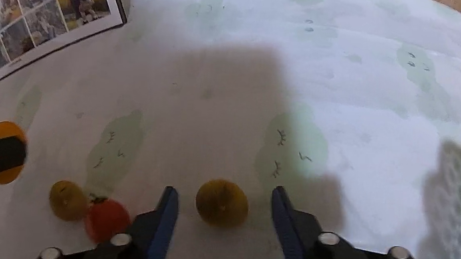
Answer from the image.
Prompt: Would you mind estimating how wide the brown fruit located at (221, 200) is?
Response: I'd put it at 1.0 in.

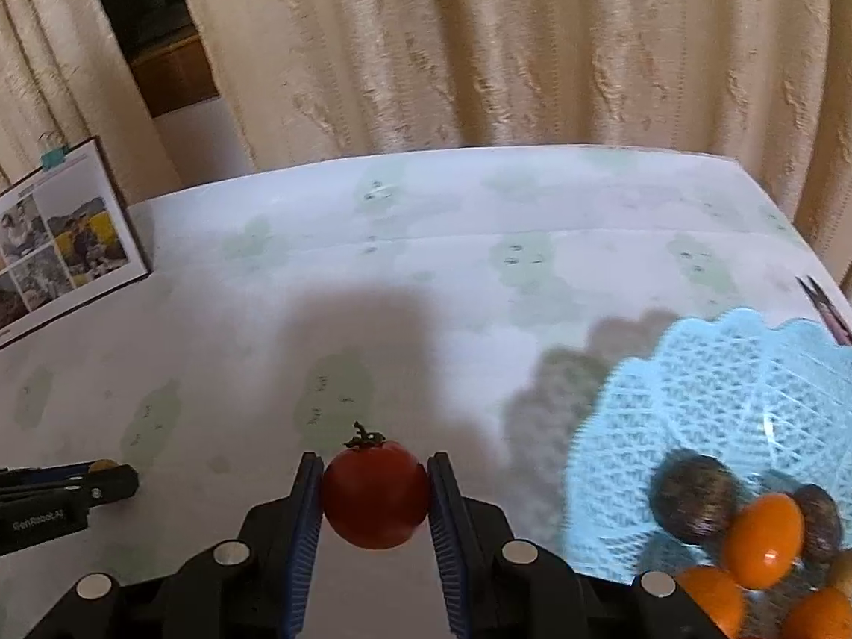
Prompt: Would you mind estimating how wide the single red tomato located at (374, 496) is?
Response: I'd put it at 1.1 in.

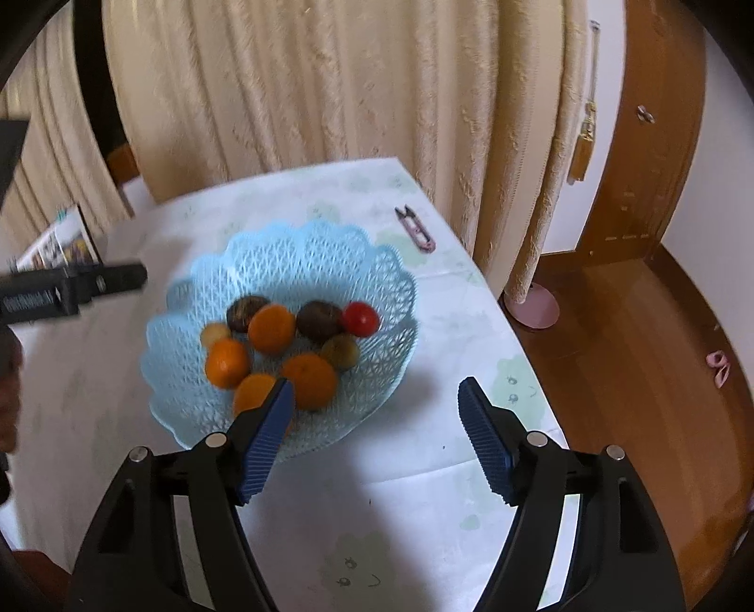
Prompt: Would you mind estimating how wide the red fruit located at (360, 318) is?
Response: I'd put it at 1.2 in.

